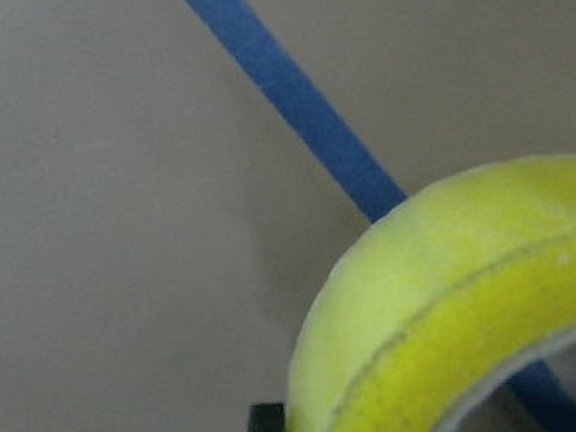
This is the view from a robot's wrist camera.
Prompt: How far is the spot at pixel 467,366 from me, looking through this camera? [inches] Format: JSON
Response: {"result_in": 4.5}

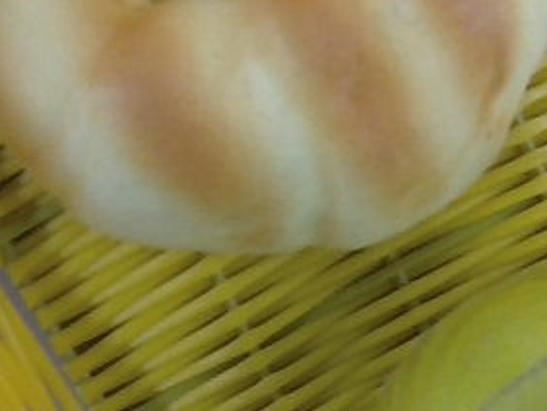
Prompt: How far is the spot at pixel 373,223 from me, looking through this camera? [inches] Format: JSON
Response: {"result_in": 5.9}

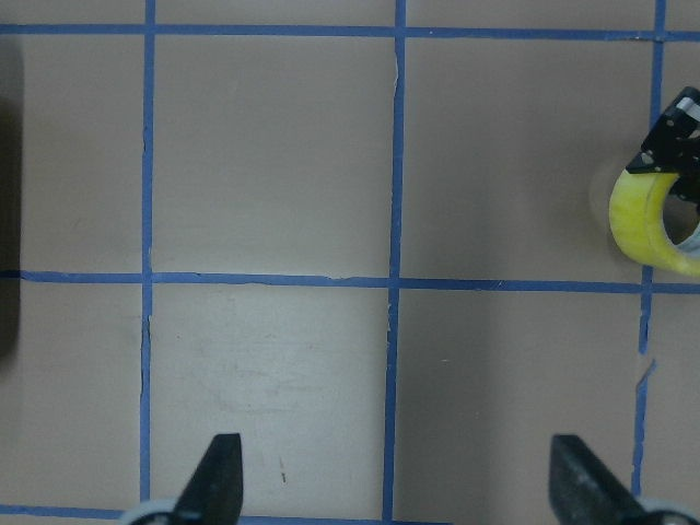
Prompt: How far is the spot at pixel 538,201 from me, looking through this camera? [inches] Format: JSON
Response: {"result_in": 19.0}

